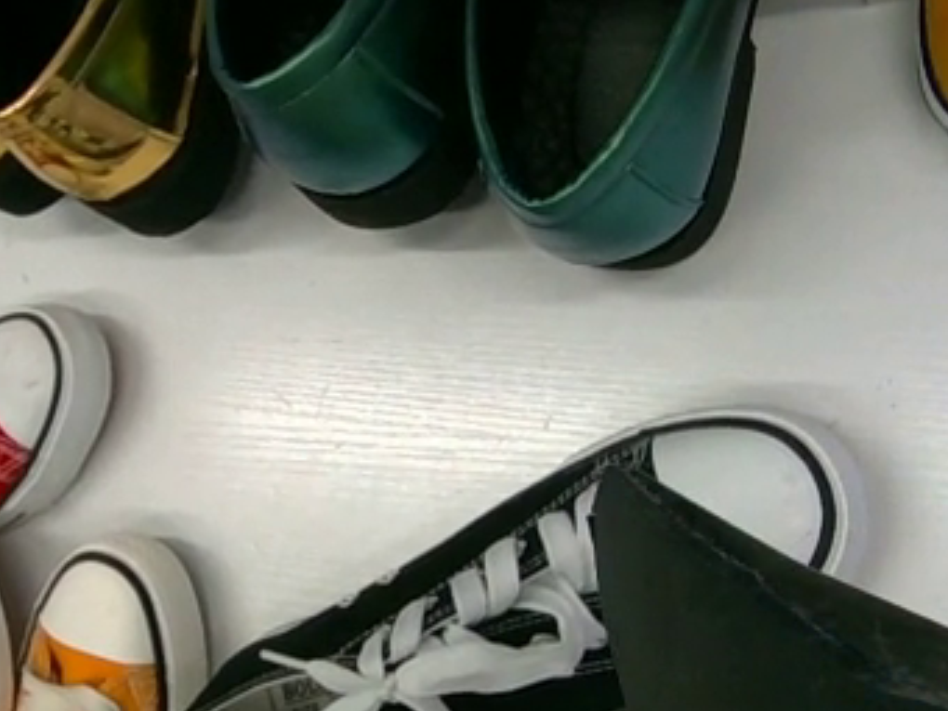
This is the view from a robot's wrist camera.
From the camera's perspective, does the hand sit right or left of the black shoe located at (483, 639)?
left
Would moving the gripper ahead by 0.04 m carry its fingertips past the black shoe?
no
